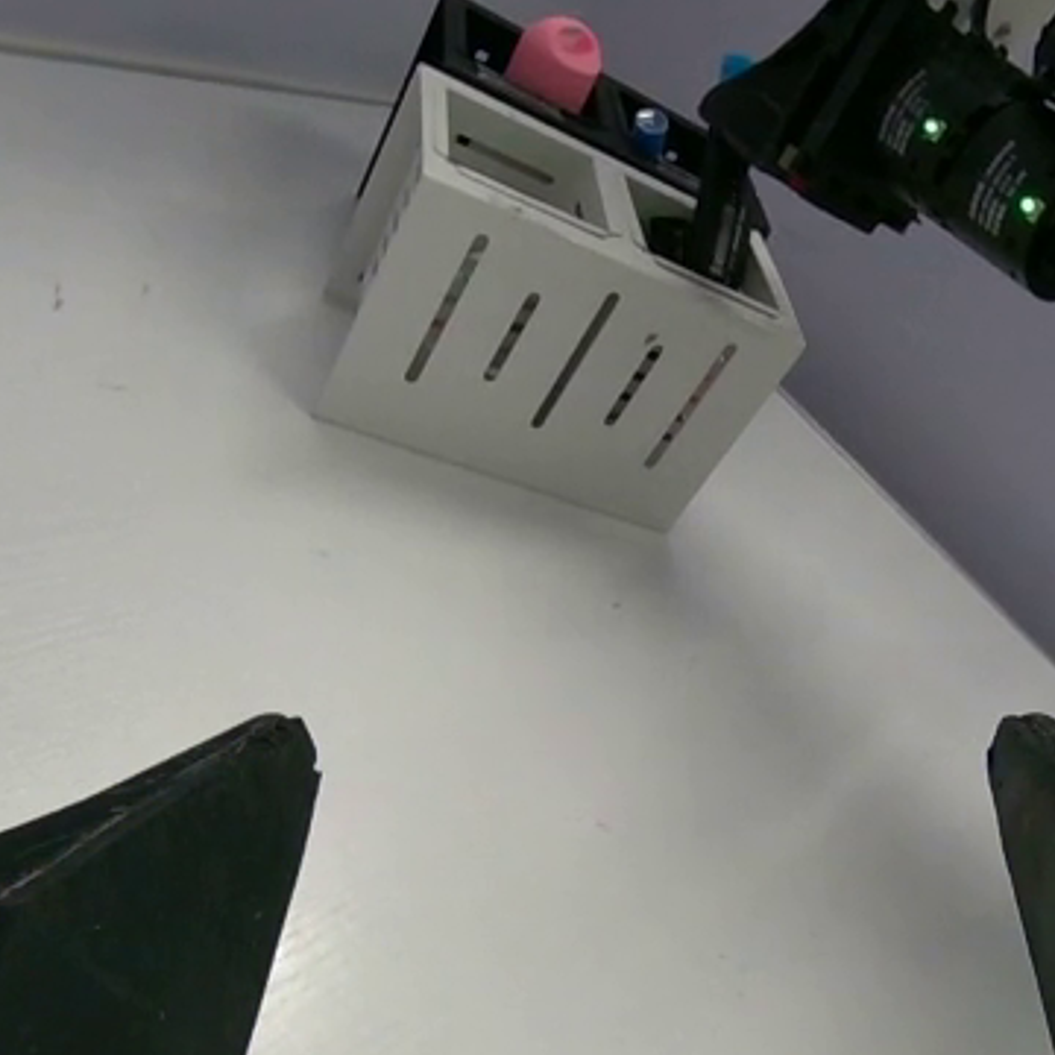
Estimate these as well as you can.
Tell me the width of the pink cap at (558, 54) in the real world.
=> It's about 40 mm across.
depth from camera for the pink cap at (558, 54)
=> Its depth is about 561 mm.
